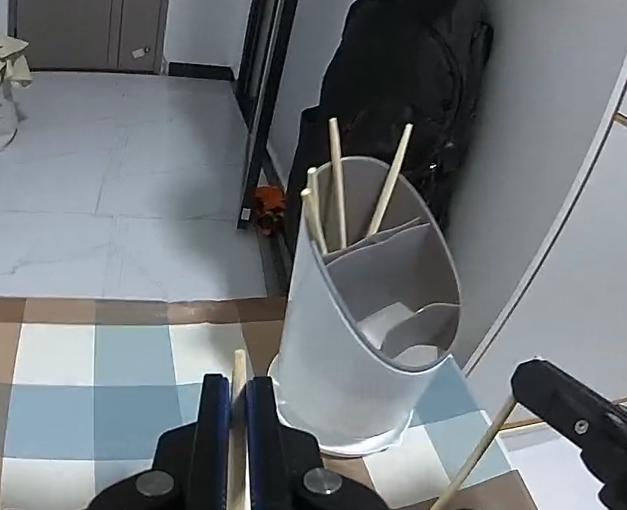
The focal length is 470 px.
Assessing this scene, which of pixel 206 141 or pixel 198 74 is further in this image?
pixel 198 74

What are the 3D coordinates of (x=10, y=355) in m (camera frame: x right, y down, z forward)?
(-0.228, 0.076, 0.296)

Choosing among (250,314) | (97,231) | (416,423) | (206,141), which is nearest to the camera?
(416,423)

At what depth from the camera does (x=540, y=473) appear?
0.88 m

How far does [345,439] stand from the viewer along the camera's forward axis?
301mm

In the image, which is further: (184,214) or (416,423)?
(184,214)

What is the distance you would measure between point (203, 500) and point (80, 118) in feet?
6.20

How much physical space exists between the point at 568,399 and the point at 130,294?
954mm

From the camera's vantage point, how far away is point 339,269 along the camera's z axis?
261mm

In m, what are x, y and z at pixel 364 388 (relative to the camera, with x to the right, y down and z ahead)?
(0.031, 0.077, 0.264)

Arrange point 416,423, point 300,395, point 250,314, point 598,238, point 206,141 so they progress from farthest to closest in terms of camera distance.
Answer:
point 206,141
point 598,238
point 250,314
point 416,423
point 300,395

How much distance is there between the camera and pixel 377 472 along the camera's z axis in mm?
310

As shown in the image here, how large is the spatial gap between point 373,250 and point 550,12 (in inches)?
15.53

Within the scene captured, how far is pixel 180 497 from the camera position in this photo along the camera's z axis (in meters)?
0.07

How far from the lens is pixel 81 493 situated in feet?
0.77

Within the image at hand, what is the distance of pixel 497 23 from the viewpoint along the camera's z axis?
0.52m

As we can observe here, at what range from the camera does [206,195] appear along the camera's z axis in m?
1.38

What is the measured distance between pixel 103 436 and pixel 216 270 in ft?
2.77

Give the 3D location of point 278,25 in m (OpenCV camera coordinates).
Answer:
(-0.061, -0.505, 0.945)

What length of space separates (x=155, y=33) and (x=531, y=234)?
2.28 meters

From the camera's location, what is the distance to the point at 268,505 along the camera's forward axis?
0.07 m

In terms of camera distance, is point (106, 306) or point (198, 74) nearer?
point (106, 306)

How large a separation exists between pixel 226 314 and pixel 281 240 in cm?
80.9
